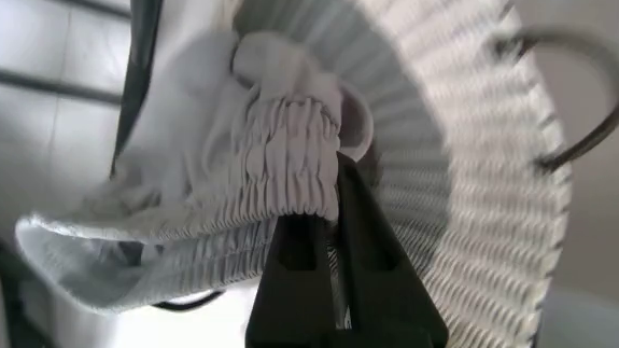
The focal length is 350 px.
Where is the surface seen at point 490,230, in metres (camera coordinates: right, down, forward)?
(0.226, 0.070, 0.443)

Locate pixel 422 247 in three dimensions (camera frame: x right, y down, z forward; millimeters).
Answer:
(167, 108, 524)

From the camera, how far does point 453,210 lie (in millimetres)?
495

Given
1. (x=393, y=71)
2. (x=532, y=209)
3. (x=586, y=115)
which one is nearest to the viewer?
(x=532, y=209)

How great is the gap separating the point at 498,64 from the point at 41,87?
63.4 centimetres

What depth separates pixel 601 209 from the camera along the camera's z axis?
2.440 feet

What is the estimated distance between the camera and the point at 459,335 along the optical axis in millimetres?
428

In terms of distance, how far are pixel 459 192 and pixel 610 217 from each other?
48.0cm

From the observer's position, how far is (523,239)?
40.3cm

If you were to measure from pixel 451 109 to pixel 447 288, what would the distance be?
236mm

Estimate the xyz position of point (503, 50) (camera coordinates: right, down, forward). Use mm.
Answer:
(195, -125, 354)

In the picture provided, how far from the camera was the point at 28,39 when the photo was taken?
19.94 inches

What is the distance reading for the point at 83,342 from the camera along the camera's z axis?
0.568 meters

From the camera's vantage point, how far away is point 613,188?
2.396ft

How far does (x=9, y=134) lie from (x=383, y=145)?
59.2 cm

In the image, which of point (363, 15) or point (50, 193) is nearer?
point (363, 15)

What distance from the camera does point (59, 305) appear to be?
550 millimetres

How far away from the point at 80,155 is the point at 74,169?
0.080ft

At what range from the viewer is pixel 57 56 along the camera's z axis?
0.525 m

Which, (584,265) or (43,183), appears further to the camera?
(584,265)

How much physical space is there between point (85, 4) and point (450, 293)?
27.56 inches

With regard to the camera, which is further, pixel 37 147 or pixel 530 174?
pixel 37 147

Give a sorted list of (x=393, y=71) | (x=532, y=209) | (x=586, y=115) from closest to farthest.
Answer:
(x=532, y=209)
(x=393, y=71)
(x=586, y=115)
